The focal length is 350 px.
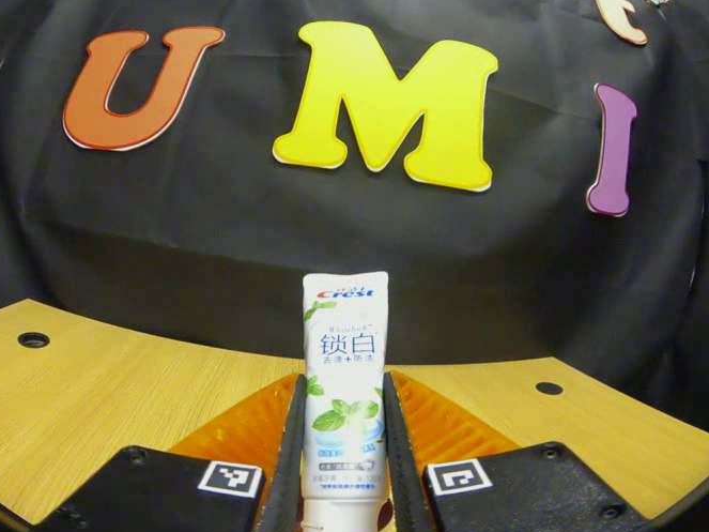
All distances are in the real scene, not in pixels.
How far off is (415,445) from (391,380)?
0.047m

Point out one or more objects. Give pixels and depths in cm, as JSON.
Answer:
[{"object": "toothpaste", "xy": [343, 400], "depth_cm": 11.7}]

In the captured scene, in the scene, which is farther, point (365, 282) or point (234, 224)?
point (234, 224)

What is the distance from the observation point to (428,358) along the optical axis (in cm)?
54.0

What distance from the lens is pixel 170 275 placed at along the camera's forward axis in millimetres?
456

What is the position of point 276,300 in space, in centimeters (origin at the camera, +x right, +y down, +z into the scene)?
(-11.3, 5.8, 48.7)

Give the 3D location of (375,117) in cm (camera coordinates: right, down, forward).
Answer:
(3.4, -25.3, 47.0)

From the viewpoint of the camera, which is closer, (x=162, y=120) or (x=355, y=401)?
(x=355, y=401)

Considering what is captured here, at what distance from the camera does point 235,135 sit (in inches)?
17.77

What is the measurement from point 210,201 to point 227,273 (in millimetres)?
120

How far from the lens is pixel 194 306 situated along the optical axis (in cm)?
47.1

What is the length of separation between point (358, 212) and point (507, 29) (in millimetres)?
531

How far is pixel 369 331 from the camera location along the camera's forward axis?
0.130 metres

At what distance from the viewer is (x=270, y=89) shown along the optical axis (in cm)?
45.1

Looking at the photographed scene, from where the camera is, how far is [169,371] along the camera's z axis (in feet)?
1.265

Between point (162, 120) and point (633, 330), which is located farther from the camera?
point (633, 330)

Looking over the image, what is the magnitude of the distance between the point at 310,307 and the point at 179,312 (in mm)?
418

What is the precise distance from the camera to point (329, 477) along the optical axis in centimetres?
10.0
